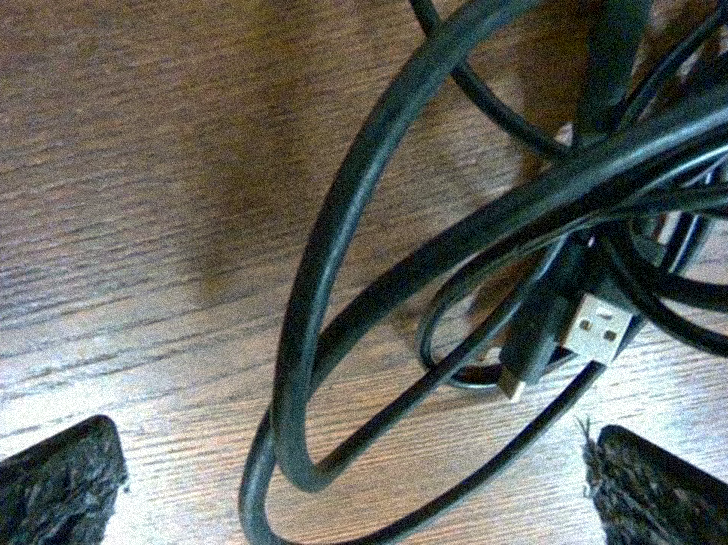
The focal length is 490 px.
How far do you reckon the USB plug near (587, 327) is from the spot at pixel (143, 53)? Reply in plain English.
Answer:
Straight line: 108 millimeters.
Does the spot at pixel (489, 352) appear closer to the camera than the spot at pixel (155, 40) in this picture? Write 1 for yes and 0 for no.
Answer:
0
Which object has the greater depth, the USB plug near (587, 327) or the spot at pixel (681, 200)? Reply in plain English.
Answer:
The USB plug near (587, 327) is further away.
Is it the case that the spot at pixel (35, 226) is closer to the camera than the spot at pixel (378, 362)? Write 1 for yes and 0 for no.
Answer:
1
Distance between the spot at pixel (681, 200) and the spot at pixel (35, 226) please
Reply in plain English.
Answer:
Approximately 128 millimeters.
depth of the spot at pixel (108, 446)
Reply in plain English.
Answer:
Its depth is about 91 millimeters.
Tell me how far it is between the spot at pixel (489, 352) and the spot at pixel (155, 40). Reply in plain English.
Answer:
Around 102 millimeters.
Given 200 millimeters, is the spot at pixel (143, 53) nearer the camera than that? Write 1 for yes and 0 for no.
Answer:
1
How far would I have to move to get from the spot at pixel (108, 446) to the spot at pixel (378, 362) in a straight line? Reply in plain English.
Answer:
62 millimeters or so.
